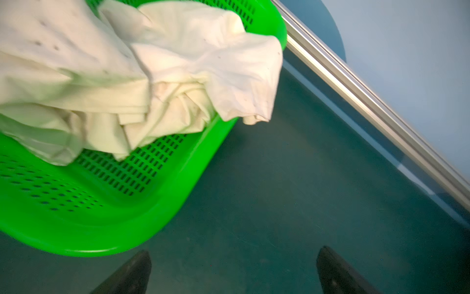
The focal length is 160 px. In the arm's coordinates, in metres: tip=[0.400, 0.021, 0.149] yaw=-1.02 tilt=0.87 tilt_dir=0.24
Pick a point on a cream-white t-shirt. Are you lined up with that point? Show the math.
Cream-white t-shirt: pixel (178, 64)
Where the gripper would land if lowered straight down: (194, 231)
Gap right in the image ≈ -0.043 m
Gap up in the image ≈ 0.173 m
Image right, in the arm's axes = (cos(yaw), sin(yaw)) = (cos(-1.02), sin(-1.02)) = (0.523, -0.852)
Image up, in the arm's axes = (-sin(yaw), cos(yaw)) = (0.852, 0.523)
Move = gap right · image right + gap up · image up = -0.043 · (0.523, -0.852) + 0.173 · (0.852, 0.523) = (0.125, 0.127) m
Goal = tip + move = (0.400, 0.021) + (0.125, 0.127) = (0.525, 0.148) m
Distance to move = √(0.125² + 0.127²) = 0.178 m
Lined up (within 0.02 m)? 0.178 ≥ 0.02, so no
